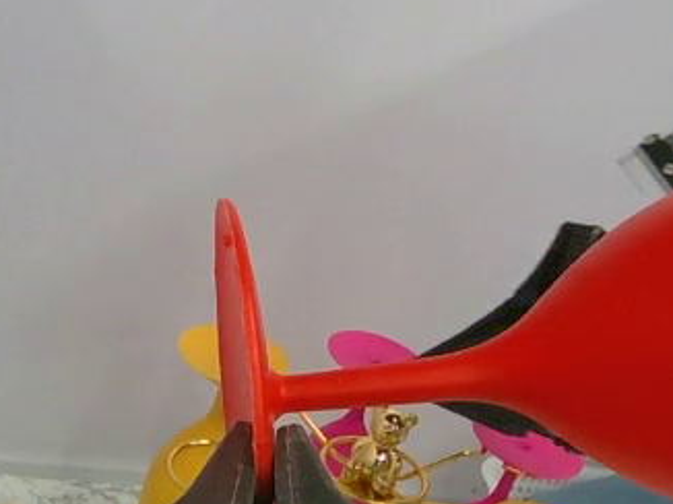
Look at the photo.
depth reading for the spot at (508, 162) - 31.5 in
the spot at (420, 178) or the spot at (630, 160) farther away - the spot at (420, 178)
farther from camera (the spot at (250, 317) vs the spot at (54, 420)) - the spot at (54, 420)
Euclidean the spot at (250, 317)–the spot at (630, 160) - 11.8 in
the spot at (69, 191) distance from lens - 27.8 in
